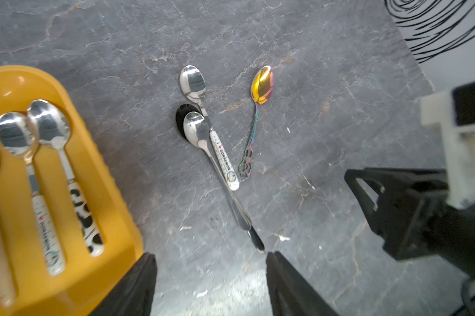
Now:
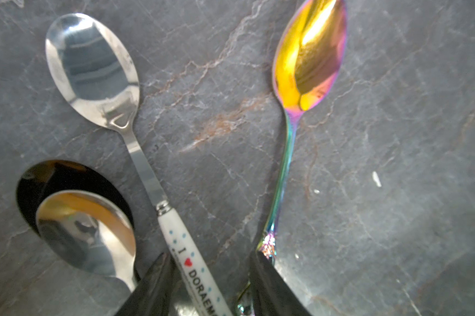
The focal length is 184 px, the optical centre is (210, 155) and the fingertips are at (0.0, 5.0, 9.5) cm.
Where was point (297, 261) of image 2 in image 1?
[260, 155]
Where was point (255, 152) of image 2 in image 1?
[245, 116]
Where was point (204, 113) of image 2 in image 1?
[227, 101]
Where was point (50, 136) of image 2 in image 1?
[173, 103]
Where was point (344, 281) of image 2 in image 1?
[278, 164]
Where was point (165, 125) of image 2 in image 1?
[213, 104]
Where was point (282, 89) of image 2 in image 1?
[254, 96]
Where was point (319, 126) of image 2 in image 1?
[267, 110]
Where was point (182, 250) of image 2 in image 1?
[218, 143]
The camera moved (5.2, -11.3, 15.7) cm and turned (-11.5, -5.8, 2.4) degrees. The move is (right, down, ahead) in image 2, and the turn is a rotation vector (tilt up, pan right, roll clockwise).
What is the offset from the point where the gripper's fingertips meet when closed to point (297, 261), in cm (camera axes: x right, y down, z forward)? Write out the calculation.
Match in image 1: (260, 155)
Lens distortion: small
With the camera's turn undone = (260, 155) rotated by (11.5, 5.8, -2.4) degrees = (281, 114)
Disparity in y = 114 - 261 = -147 px
Pixels from centre = 114 - 155 = -41 px
Depth = (focal length * move down - pixels from centre * move ahead) / disparity = (184 * (-11.3) - (-41) * 15.7) / (-147) = (-2079.2 - (-643.7)) / (-147) = -1435.5 / (-147) = 9.8 cm
Right of the camera ~ 4.6 cm
Down from the camera ~ 5.3 cm
Offset = (right, down, depth) - fingertips = (4.6, 5.3, 9.8) - (0.0, 5.0, 9.5) = (4.6, 0.3, 0.3) cm
Between the fingers? maybe
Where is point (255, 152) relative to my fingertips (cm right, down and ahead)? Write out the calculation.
Match in image 1: (245, 116)
Lens distortion: small, but non-square pixels can throw off triangulation
Estimated depth ~ 10.3 cm
Right of the camera = (x - centre x) * depth / focal length = (255 - 210) * 10.3 / 184 = 2.5 cm
Down from the camera = (y - centre y) * depth / focal length = (152 - 155) * 10.3 / 184 = -0.2 cm
Offset = (right, down, depth) - fingertips = (2.5, -0.2, 10.3) - (0.0, 5.0, 9.5) = (2.5, -5.2, 0.8) cm
Between the fingers? no
